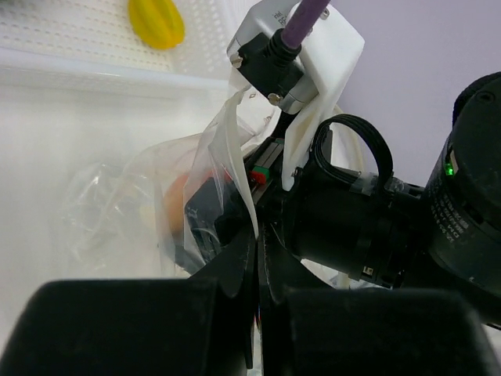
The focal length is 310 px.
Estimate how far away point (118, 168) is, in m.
0.351
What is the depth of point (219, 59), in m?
0.400
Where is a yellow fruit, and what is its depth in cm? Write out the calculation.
Pixel: (157, 23)
Opposite edges: (131, 24), (183, 24)
Size in the image = 183 - 131 = 52 px
Real size ≈ 6.6 cm
Depth = focal length · real size / size in the image = 310 · 6.6 / 52 = 39.3 cm
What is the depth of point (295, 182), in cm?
14.4
